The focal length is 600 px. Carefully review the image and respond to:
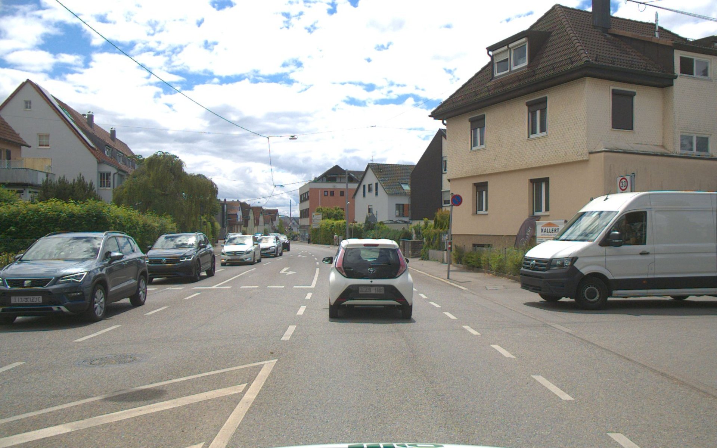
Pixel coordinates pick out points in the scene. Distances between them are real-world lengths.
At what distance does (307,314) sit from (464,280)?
10.2 metres

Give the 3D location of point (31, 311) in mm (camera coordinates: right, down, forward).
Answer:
(-5703, 1486, 10323)

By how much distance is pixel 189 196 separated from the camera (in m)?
46.3

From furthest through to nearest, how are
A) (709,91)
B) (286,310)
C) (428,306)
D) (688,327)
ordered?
(709,91) > (428,306) > (286,310) > (688,327)

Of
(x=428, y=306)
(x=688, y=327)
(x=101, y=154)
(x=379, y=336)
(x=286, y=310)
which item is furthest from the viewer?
(x=101, y=154)

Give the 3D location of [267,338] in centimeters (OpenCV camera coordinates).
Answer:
(-140, 163, 874)

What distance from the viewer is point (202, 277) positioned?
21.0m

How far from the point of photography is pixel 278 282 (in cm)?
1994

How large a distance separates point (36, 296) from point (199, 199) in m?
35.8

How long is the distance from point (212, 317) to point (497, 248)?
13.6 m

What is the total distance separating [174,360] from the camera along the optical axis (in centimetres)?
713

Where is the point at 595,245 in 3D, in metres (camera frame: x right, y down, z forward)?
(4.83, 0.49, 12.63)

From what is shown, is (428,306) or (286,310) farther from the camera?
(428,306)

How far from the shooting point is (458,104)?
2793 centimetres

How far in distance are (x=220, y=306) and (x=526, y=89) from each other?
50.9 ft

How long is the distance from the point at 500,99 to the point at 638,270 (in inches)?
512

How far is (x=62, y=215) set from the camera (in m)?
24.8

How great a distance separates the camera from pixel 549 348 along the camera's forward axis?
817 centimetres

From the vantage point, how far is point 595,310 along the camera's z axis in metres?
12.6

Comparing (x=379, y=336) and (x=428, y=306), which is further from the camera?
(x=428, y=306)

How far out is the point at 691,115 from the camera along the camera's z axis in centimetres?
2266

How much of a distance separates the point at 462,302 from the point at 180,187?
32.5 meters

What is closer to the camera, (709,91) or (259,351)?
(259,351)
